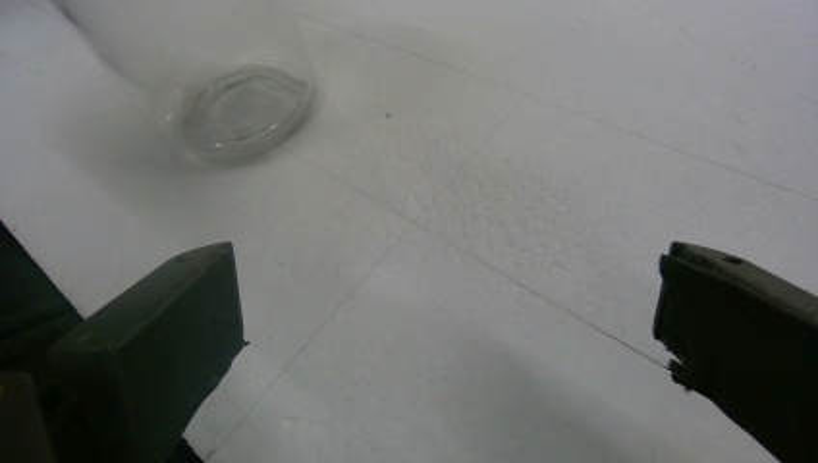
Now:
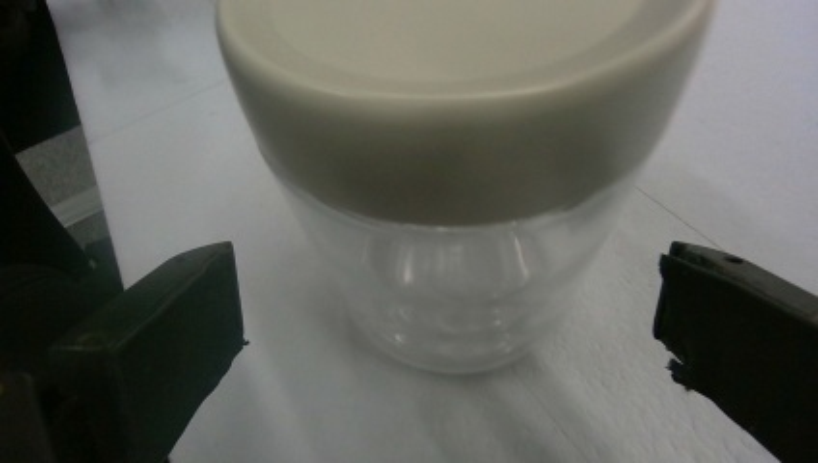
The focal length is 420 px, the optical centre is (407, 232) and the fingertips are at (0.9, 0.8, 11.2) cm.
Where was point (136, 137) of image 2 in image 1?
out of view
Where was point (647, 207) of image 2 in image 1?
[381, 54]
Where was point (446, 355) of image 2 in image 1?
[251, 145]
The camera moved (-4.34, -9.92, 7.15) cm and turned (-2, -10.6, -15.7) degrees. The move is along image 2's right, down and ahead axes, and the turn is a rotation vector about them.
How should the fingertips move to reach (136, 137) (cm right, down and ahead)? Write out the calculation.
Match in image 1: out of view, so can't triangulate
Depth by eye ≈ 22.8 cm
Right of the camera ≈ -14.9 cm
Down from the camera ≈ -5.2 cm
Offset = (right, down, depth) - fingertips = (-14.9, -5.2, 22.8) - (0.9, 0.8, 11.2) = (-15.8, -6.0, 11.6) cm
Would the fingertips close on that exact spot? no
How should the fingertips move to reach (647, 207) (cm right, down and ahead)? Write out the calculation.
Match in image 1: (381, 54)
Lens distortion: small
Corrected for the turn = (381, 54) rotated by (2, 10.6, 15.7) degrees = (511, 44)
Shift in y = 44 - 207 = -163 px
Pixels from centre = 44 - 232 = -188 px
Depth = (focal length * move down - pixels from centre * move ahead) / shift = (420 * (-9.92) - (-188) * 7.15) / (-163) = (-4166.4 - (-1344.2)) / (-163) = -2822.2 / (-163) = 17.3 cm
Right of the camera = (x - centre x) * depth / focal length = (647 - 407) * 17.3 / 420 = 9.9 cm
Down from the camera = (y - centre y) * depth / focal length = (207 - 232) * 17.3 / 420 = -1.0 cm
Offset = (right, down, depth) - fingertips = (9.9, -1.0, 17.3) - (0.9, 0.8, 11.2) = (9.0, -1.8, 6.1) cm
Would the fingertips close on that exact spot? no
